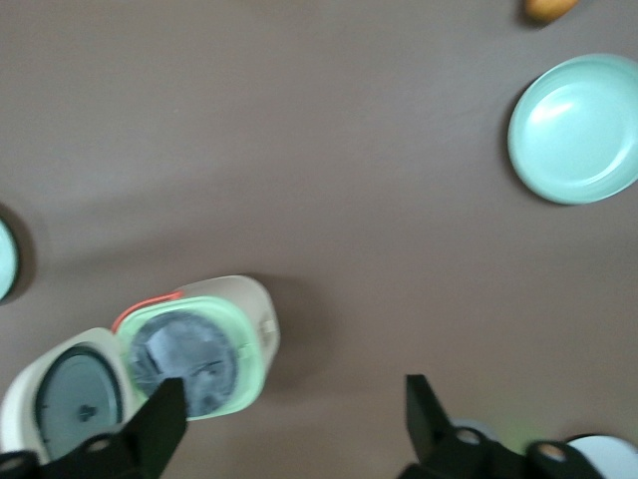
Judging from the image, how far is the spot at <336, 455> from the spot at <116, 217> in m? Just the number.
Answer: 0.558
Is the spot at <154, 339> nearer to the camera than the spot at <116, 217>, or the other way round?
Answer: spot at <154, 339>
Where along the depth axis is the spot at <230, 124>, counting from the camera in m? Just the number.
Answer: 0.599
